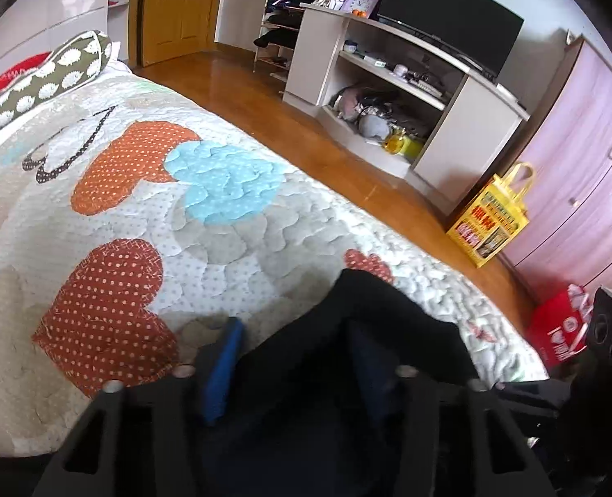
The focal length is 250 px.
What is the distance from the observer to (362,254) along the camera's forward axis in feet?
0.581

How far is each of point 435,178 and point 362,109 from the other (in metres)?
0.507

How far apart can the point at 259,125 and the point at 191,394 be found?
137.1 centimetres

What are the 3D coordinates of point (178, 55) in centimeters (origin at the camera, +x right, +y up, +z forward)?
(-123.5, 194.5, 172.8)

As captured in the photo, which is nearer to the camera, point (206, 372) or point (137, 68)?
point (206, 372)

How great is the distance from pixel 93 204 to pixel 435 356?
0.752 ft

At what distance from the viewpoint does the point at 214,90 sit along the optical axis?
139.5cm

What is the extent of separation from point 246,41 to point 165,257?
8.745ft

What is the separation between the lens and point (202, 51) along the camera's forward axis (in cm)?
194.3

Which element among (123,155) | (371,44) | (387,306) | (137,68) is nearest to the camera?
(387,306)

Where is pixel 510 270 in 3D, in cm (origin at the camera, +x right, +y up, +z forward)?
(120.2, -11.5, 112.6)

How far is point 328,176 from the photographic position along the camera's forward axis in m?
1.089

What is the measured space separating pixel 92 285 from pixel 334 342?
133mm

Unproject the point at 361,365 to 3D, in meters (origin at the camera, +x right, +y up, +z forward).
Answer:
(0.021, -0.043, 0.085)

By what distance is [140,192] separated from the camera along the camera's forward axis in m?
0.140

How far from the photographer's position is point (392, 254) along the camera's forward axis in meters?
0.198

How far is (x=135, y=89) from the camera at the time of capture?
236 mm

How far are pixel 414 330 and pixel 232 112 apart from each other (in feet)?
4.864

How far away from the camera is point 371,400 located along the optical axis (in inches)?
2.75

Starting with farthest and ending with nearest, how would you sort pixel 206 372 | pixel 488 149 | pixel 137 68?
pixel 137 68, pixel 488 149, pixel 206 372

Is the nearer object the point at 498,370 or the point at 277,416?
the point at 277,416

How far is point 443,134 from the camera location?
0.908 meters

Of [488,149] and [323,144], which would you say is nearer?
[488,149]
